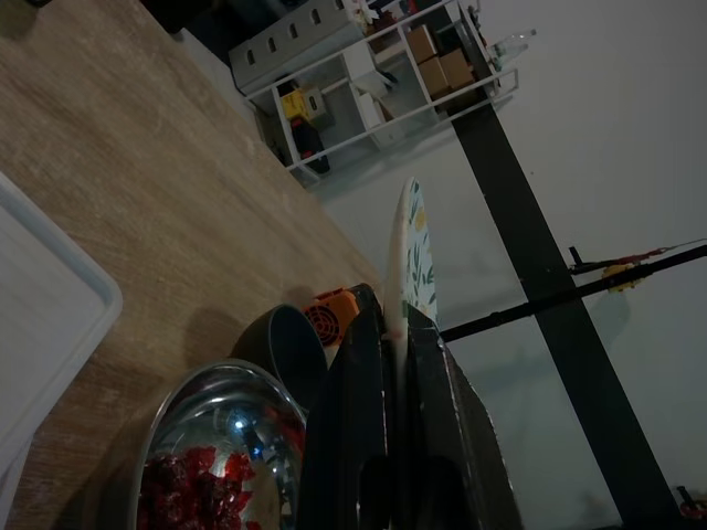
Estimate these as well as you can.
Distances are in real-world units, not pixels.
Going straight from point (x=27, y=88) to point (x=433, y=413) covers 0.339 m.
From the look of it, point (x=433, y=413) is 0.070 m from the camera.
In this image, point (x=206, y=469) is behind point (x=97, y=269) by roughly 0.050 m.
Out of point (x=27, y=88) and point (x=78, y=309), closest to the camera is point (x=78, y=309).
